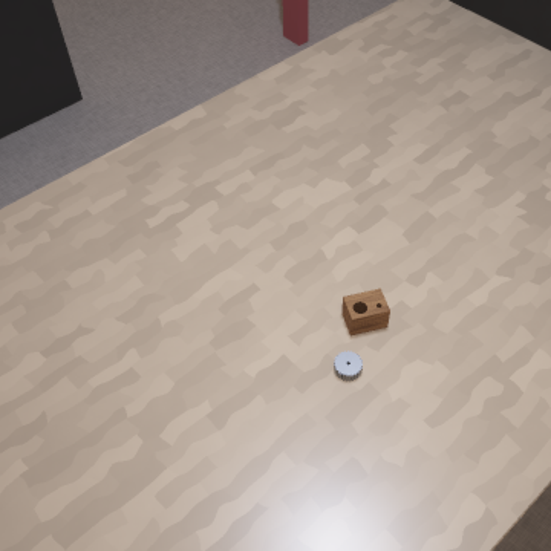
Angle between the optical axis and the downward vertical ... 39°
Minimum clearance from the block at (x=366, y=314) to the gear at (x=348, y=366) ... 4 centimeters
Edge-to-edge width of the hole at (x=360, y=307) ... 2 centimeters
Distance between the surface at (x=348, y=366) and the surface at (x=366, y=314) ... 9 centimeters
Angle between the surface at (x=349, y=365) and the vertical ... 89°
